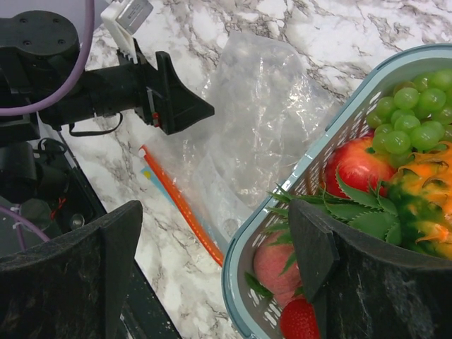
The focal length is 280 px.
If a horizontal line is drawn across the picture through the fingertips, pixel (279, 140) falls above it.
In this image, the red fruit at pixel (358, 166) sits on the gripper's right.
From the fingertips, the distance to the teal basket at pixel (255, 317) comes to 5.0 inches.
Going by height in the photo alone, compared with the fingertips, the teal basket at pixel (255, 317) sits lower.
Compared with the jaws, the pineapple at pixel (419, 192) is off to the right.
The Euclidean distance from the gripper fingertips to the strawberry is 5.0 inches.
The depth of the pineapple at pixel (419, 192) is 6.8 inches.
